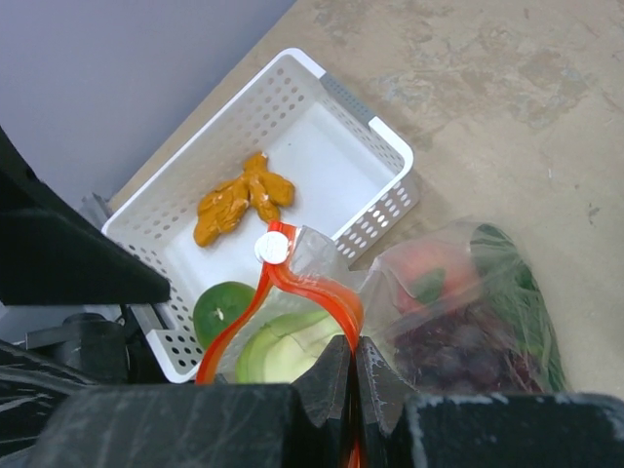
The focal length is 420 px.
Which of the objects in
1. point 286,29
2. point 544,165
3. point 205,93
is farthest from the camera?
point 205,93

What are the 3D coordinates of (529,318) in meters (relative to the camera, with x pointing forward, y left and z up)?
(0.333, -0.182, -0.070)

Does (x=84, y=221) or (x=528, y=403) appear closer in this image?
(x=528, y=403)

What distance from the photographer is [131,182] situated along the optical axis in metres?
0.623

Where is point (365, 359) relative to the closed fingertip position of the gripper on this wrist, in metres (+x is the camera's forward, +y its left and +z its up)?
(-0.035, 0.000, 0.005)

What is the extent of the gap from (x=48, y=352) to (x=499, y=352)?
1.191 feet

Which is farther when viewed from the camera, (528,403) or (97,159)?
(97,159)

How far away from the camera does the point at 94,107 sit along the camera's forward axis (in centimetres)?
56.4

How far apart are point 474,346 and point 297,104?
0.339 m

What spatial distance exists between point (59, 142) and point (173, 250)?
199 millimetres

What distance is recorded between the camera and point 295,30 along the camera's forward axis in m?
0.581

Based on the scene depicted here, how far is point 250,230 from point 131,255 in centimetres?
29.2

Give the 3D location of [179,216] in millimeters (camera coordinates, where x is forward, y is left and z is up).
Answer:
(539, 160, 21)

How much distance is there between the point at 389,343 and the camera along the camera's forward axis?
32.6cm

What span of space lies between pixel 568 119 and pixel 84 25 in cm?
52.8

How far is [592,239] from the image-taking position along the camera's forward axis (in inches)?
13.76

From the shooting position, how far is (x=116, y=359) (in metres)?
0.389

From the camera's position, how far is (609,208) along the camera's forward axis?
1.150 ft

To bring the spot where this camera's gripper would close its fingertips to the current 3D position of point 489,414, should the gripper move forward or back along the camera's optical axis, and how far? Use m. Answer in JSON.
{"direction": "back", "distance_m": 0.113}

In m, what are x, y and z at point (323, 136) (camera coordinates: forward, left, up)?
(0.502, -0.015, 0.114)

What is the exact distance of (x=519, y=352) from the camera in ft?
1.046

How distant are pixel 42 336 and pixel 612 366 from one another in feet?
1.550

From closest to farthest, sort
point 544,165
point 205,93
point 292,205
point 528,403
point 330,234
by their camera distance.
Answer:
point 528,403, point 544,165, point 330,234, point 292,205, point 205,93

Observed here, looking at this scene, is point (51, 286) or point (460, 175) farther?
point (460, 175)

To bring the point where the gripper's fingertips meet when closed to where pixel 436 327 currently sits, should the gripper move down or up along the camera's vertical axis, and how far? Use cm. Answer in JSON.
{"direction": "down", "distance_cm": 3.7}

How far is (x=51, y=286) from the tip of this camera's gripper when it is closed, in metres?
0.155

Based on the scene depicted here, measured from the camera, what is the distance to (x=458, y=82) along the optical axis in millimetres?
453
